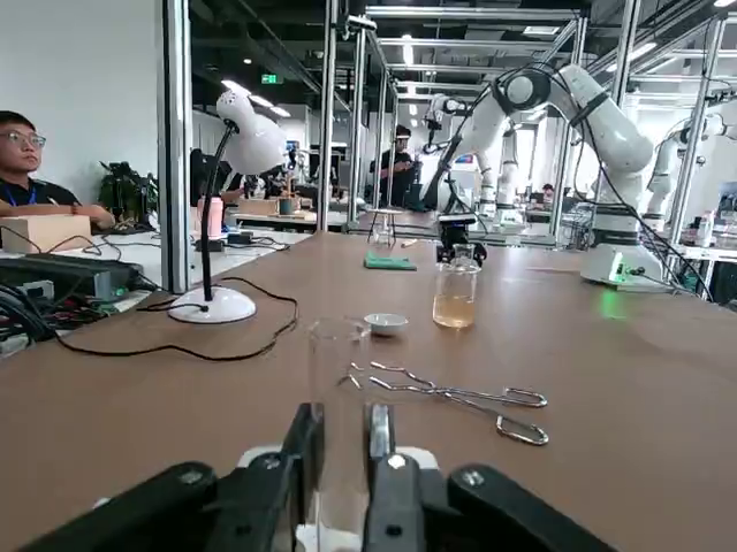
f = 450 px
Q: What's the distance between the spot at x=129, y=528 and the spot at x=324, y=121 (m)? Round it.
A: 2.00m
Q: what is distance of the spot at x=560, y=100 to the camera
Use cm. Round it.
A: 118cm
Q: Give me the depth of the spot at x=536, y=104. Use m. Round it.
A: 1.18m
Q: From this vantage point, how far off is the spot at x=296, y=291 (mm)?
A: 939mm
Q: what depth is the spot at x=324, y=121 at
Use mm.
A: 1931mm
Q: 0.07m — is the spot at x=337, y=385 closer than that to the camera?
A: No
